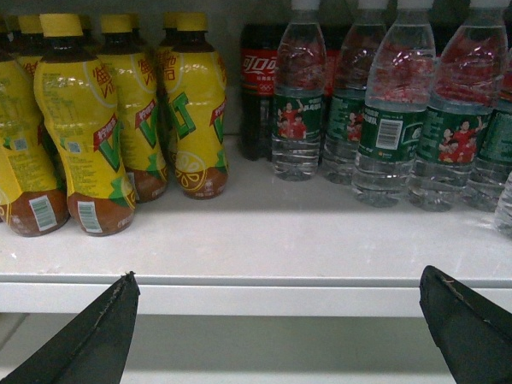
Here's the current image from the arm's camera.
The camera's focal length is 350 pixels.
Left or right of the claw is the yellow tea bottles at pixel (85,127)?
Left, that's it.

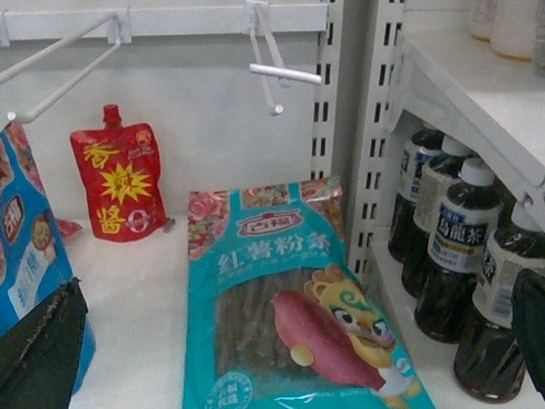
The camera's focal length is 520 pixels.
Left or right of the claw is the turquoise noodle bag at pixel (302,330)?
Right, that's it.

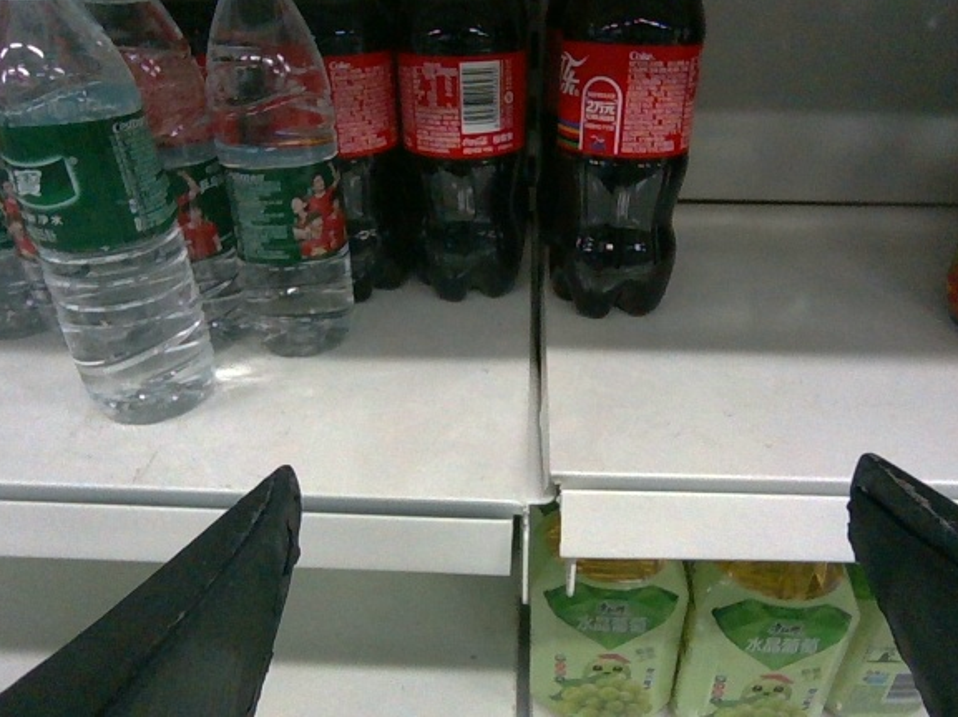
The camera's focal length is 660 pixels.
Left or right of the claw is the colas at pixel (623,135)?
Right, that's it.

